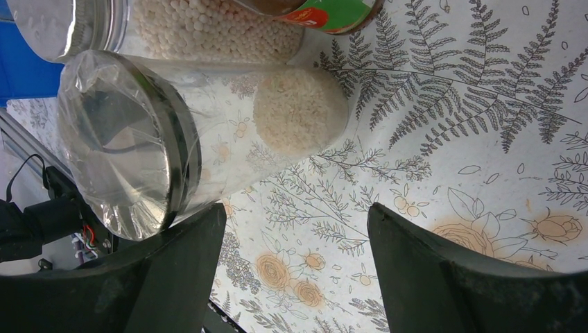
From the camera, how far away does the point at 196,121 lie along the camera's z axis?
10.2cm

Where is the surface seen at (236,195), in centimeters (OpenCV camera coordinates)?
(-6.1, 2.5, 29.9)

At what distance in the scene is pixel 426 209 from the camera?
206 millimetres

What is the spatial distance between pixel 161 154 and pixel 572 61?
196 mm

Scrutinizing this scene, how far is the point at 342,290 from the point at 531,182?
16.4cm

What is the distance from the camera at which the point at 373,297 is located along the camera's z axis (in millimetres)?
248

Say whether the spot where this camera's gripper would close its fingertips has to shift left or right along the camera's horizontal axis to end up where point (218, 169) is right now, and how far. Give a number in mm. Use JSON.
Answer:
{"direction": "left", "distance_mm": 28}

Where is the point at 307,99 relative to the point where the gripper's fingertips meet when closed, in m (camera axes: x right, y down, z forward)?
(0.007, -0.060, 0.027)

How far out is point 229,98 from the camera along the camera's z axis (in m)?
0.122

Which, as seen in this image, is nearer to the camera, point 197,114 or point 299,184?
point 197,114

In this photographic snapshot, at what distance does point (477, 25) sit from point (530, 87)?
4.4 centimetres

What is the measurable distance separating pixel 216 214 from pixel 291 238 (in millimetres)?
151

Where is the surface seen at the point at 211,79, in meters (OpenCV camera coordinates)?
(-0.034, -0.036, 0.120)

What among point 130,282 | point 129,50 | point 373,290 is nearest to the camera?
point 130,282

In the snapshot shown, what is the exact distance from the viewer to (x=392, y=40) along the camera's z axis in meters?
0.190

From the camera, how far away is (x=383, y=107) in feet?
0.667

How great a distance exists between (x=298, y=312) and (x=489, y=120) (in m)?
0.239

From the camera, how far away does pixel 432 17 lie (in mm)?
175

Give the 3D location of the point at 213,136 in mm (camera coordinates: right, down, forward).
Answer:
(-30, -12, 108)

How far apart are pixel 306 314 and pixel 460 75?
0.246m

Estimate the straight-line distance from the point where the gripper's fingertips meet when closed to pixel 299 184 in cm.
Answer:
10.7

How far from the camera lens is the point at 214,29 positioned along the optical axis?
0.498 feet

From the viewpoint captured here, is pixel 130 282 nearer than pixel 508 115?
Yes

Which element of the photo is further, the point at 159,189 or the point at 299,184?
the point at 299,184

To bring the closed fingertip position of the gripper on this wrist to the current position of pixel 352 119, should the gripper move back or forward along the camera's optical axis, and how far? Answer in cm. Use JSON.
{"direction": "forward", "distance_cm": 6.8}

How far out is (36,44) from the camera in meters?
0.119

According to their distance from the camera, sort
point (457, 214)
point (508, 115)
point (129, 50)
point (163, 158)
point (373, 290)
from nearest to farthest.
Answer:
1. point (163, 158)
2. point (129, 50)
3. point (508, 115)
4. point (457, 214)
5. point (373, 290)
